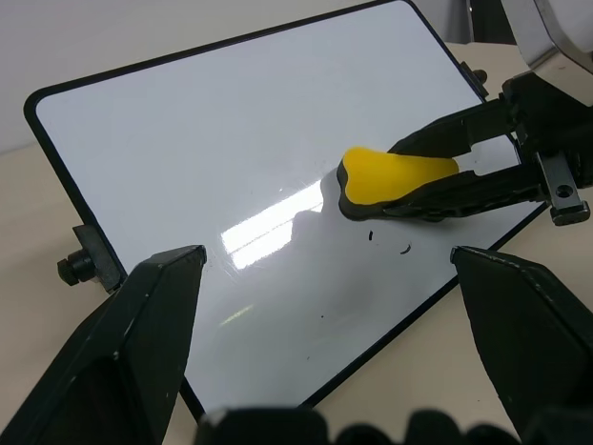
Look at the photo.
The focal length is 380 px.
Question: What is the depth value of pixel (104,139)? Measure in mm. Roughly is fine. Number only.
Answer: 186

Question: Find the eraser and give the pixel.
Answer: (390,181)

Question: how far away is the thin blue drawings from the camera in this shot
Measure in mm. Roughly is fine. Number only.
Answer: no thin blue drawings in view

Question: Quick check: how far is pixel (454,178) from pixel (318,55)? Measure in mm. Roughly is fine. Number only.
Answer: 127

